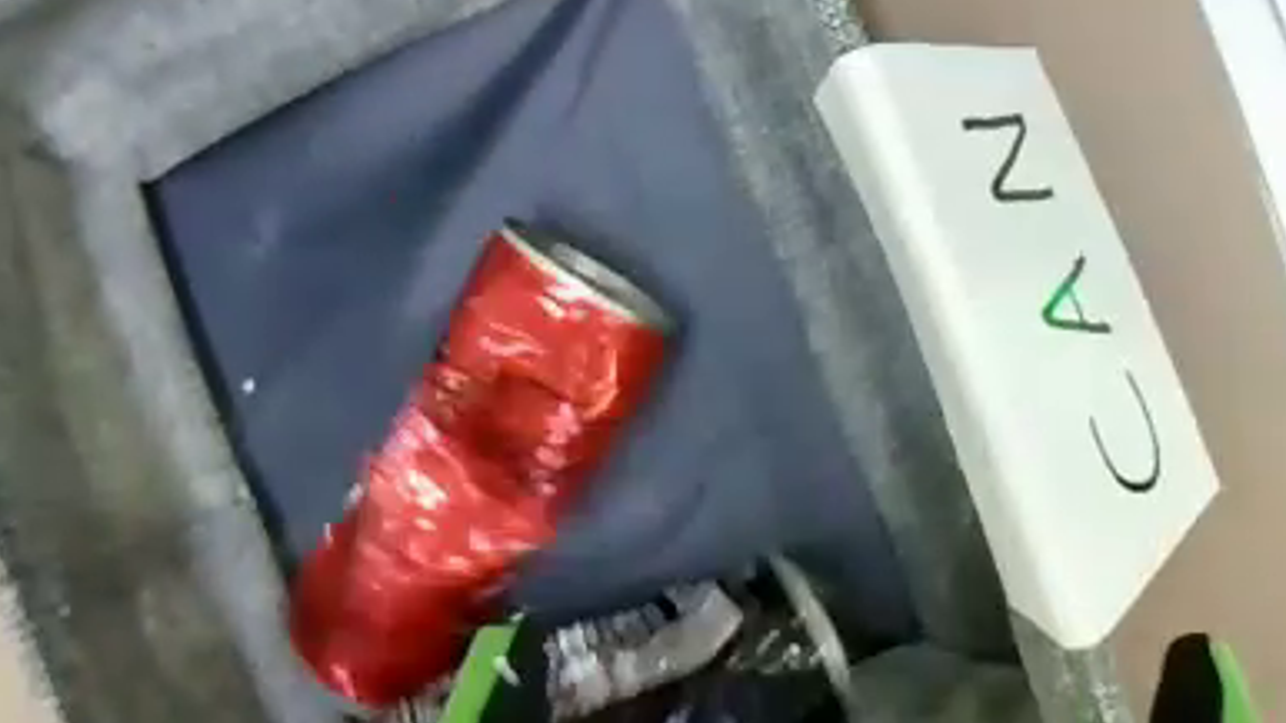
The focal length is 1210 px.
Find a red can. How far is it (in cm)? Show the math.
Pixel: (551, 354)
Opposite edges: (390, 432), (558, 529)
Apparent size = sqrt((558 - 390)**2 + (529 - 432)**2) = 194 px
True size ~ 4.6 cm
Distance from the camera = focal length * true size / apparent size = 1210 * 4.6 / 194 = 28.7 cm
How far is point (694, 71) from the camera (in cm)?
31.7
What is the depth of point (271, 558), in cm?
33.0
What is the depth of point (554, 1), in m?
0.321
